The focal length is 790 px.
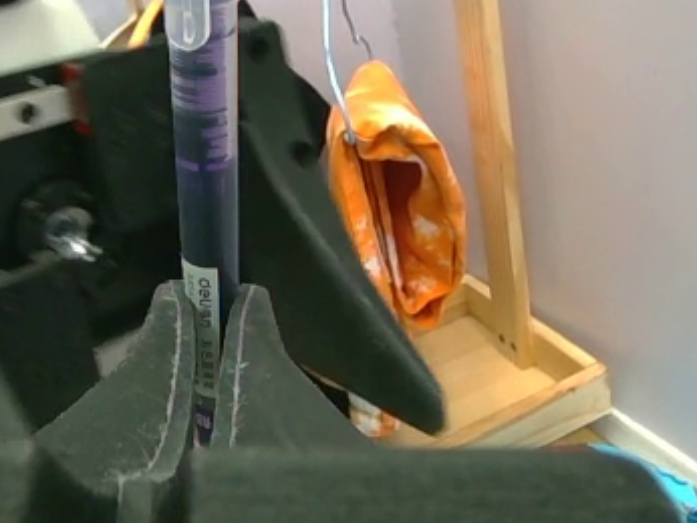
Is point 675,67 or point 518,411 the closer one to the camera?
point 675,67

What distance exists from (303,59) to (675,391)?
48.3 centimetres

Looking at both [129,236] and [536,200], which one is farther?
[536,200]

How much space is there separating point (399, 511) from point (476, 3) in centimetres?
71.8

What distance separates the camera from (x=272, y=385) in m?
0.10

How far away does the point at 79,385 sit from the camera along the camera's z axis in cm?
21.9

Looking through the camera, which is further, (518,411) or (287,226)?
(518,411)

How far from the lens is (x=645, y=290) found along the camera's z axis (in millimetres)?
733

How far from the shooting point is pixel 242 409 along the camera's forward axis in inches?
3.52

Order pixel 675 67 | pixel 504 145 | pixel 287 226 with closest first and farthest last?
pixel 287 226 < pixel 675 67 < pixel 504 145

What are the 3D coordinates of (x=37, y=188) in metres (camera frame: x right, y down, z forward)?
(-0.087, -0.020, 0.213)

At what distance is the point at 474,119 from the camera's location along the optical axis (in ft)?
2.56

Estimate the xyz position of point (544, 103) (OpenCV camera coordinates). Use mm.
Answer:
(180, -147, 747)

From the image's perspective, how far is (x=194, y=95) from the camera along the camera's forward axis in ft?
0.36

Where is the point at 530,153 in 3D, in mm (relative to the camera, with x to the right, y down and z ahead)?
(176, -106, 794)

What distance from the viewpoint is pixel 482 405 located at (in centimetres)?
84.0

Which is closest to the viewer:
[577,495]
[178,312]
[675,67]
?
[577,495]

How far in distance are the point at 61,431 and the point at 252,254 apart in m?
0.15

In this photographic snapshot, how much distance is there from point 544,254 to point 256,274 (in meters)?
0.64

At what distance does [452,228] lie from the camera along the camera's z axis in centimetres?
67.9

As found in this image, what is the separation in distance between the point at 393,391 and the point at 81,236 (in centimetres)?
9.8

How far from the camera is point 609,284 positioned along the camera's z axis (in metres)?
0.77

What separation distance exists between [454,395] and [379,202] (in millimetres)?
299
